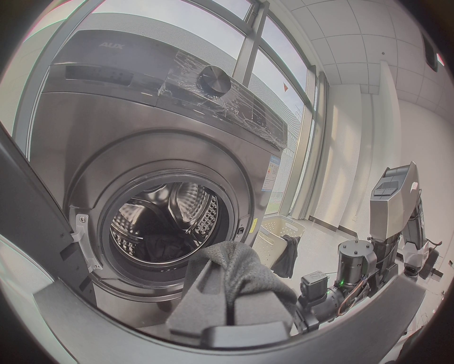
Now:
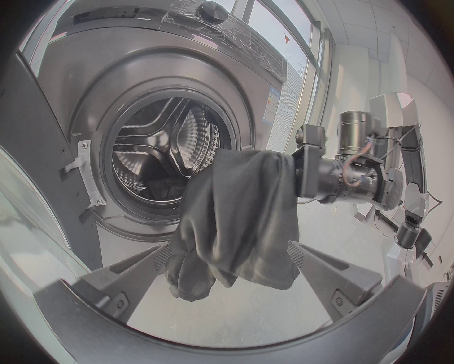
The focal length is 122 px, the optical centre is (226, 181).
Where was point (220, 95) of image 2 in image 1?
[220, 174]
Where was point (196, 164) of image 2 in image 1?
[194, 217]
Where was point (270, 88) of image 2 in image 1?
[270, 157]
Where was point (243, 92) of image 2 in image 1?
[243, 168]
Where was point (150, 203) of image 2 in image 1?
[145, 266]
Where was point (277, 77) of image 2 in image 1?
[278, 145]
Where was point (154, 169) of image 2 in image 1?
[152, 221]
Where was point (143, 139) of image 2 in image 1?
[143, 194]
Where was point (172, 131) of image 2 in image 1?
[173, 188]
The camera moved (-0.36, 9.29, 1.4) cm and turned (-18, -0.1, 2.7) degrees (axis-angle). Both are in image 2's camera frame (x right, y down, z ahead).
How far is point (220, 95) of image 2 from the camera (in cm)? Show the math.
In image 1: (220, 174)
Lens distortion: too large to triangulate
Estimated depth ≈ 23.7 cm
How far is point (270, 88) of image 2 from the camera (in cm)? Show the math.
In image 1: (270, 157)
Lens distortion: too large to triangulate
Estimated depth ≈ 29.3 cm
